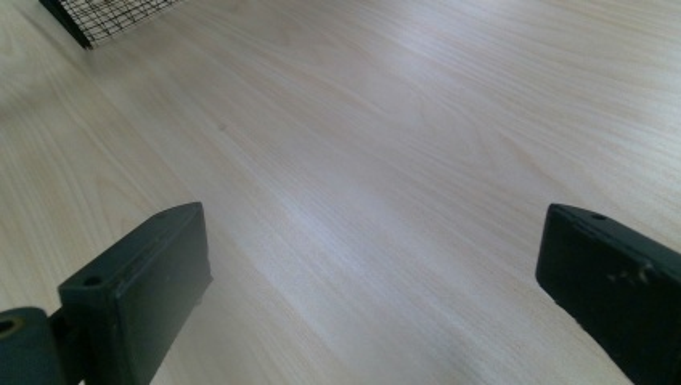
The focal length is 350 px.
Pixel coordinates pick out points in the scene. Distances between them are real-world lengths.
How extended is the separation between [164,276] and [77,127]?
0.240 metres

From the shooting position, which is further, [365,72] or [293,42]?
[293,42]

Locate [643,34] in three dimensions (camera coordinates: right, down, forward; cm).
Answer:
(20.8, -10.8, 23.8)

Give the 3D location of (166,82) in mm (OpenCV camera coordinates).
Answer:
(-132, -83, 264)

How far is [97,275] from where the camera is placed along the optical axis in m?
0.060

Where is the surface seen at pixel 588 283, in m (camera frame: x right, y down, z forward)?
(0.056, 0.021, 0.078)

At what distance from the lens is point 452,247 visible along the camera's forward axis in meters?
0.168

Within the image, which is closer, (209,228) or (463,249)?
(463,249)

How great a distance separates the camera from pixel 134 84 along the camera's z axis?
0.268 metres

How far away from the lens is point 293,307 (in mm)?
161

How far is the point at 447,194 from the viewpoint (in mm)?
185

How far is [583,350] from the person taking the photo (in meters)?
0.139

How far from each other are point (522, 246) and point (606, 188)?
5.8 cm

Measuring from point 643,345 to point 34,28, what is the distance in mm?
483

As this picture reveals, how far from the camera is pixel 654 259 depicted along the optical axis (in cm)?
6.6

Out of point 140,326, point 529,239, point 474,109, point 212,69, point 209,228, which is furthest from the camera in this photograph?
point 212,69

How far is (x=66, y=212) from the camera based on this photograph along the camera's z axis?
20.6cm

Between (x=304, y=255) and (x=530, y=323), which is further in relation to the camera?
(x=304, y=255)

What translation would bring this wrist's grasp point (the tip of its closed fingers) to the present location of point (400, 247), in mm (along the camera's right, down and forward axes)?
(21, 21, 59)

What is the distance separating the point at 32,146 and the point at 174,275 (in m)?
0.248

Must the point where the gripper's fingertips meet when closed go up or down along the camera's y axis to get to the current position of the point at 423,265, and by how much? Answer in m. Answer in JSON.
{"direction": "down", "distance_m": 0.028}

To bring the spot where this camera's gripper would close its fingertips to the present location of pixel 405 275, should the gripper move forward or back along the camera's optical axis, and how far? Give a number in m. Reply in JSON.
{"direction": "forward", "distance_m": 0.051}

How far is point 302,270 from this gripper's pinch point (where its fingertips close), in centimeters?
7.1

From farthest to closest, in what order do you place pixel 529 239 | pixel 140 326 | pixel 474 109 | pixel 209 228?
pixel 474 109, pixel 209 228, pixel 529 239, pixel 140 326

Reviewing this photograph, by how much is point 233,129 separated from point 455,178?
142 mm

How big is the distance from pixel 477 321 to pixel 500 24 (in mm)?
223

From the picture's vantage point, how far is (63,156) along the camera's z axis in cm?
23.2
